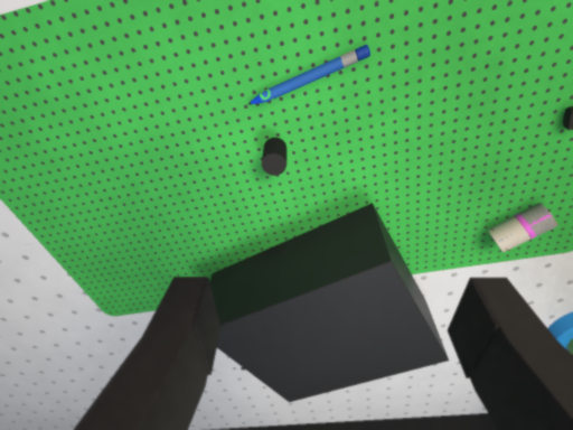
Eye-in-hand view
Between the battery at 523,226 and the cap at 274,156, the one that lies farther from the camera is the battery.
Comparing how far the spot at 221,388 and the box at 326,310 are from the camera, the nearer is the box at 326,310.
For the spot at 377,184 versus the pen at 312,75, the deeper object is the spot at 377,184.
From the viewpoint of this photo, the spot at 7,290 is 410 millimeters away.
Between the spot at 334,69 and the spot at 468,232, the one that lies farther from the camera is the spot at 468,232.
Of the spot at 457,92 and the spot at 244,2, the shallower in depth is the spot at 244,2.
